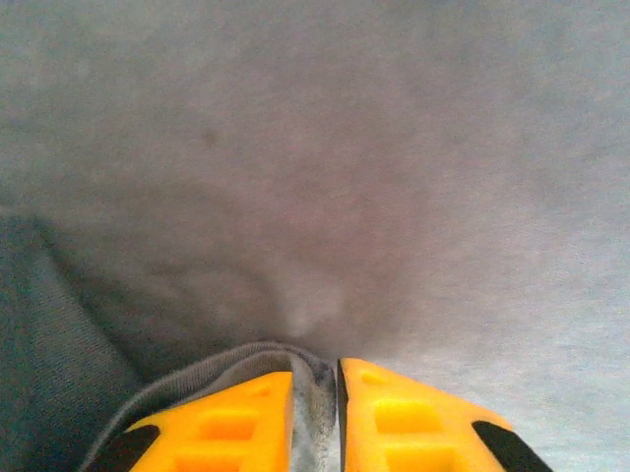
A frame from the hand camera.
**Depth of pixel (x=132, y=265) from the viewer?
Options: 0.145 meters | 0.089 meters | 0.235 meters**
0.089 meters

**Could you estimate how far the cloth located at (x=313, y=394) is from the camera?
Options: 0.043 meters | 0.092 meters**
0.092 meters

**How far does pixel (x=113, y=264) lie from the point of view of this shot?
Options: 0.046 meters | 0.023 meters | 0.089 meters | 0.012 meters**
0.089 meters

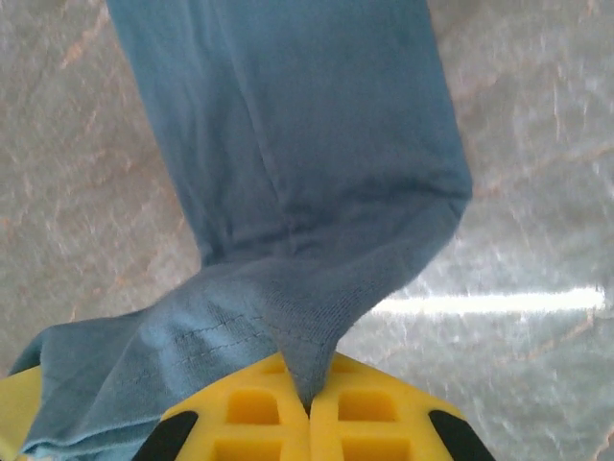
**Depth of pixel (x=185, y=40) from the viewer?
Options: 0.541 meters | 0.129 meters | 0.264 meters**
0.264 meters

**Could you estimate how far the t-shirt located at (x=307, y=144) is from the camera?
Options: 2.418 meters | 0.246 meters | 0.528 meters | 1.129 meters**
0.246 meters

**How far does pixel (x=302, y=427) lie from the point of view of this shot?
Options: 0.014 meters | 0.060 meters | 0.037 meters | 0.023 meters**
0.060 meters

